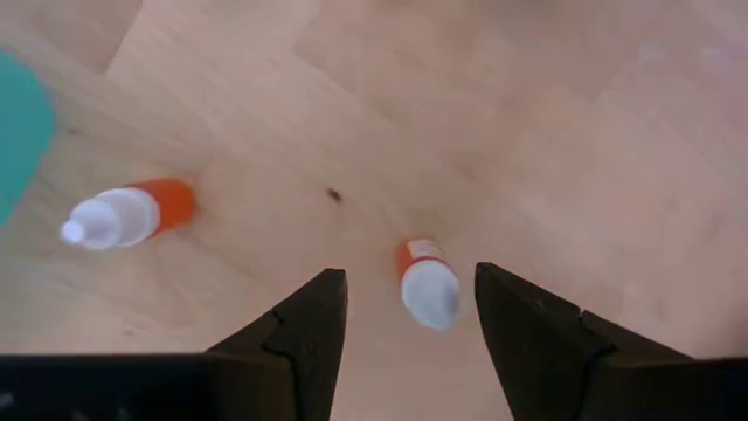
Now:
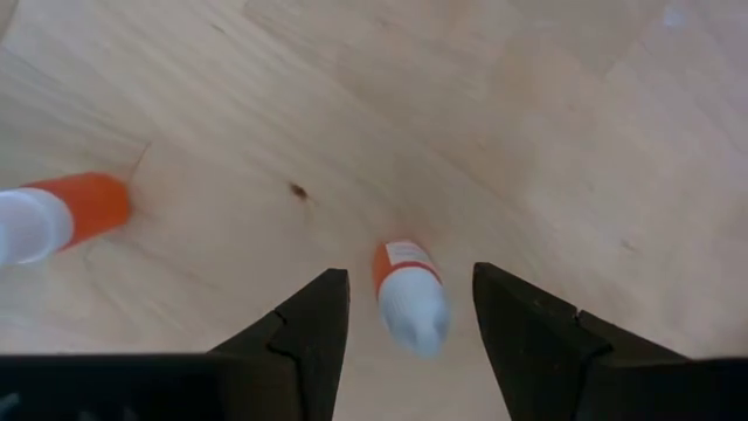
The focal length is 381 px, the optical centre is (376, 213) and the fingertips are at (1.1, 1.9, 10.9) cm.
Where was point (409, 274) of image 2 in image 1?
[427, 266]
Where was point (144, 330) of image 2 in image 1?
[198, 314]
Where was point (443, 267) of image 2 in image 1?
[455, 261]
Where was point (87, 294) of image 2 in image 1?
[154, 281]
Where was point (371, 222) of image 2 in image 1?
[394, 223]
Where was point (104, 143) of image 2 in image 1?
[177, 153]
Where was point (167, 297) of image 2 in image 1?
[220, 285]
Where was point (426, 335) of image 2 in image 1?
[440, 318]
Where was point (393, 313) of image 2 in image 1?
[413, 300]
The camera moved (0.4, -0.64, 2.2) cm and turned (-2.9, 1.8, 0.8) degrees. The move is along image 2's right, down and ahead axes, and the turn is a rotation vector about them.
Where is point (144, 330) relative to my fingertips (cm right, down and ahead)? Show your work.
Match in image 1: (198, 314)
Lens distortion: small
Without the rotation = (198, 314) rotated by (2.9, -1.8, -0.8) degrees = (187, 298)
Disparity in x = 187 - 144 = 43 px
Pixels from centre = 187 - 376 = -189 px
Depth = (focal length × move right - pixels from centre × move ahead) / disparity = (381 × 0.4 - (-189) × 2.2) / 43 = (152.4 - (-415.8)) / 43 = 568.2 / 43 = 13.2 cm
Right of the camera = (x - centre x) × depth / focal length = (144 - 376) × 13.2 / 381 = -8.0 cm
Down from the camera = (y - centre y) × depth / focal length = (330 - 213) × 13.2 / 381 = 4.1 cm
From the fingertips = (right, down, depth) - fingertips = (-8.0, 4.1, 13.2) - (1.1, 1.9, 10.9) = (-9.1, 2.2, 2.3) cm
Would the fingertips close on that exact spot? no
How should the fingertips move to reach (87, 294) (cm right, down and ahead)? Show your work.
Match in image 1: (154, 281)
Lens distortion: small
Without the rotation = (154, 281) rotated by (2.9, -1.8, -0.8) degrees = (140, 266)
Disparity in x = 140 - 87 = 53 px
Pixels from centre = 140 - 376 = -236 px
Depth = (focal length × move right - pixels from centre × move ahead) / disparity = (381 × 0.4 - (-236) × 2.2) / 53 = (152.4 - (-519.2)) / 53 = 671.6 / 53 = 12.7 cm
Right of the camera ≈ -9.8 cm
Down from the camera ≈ 2.7 cm
From the fingertips = (right, down, depth) - fingertips = (-9.8, 2.7, 12.7) - (1.1, 1.9, 10.9) = (-10.9, 0.8, 1.8) cm
Would the fingertips close on that exact spot? no
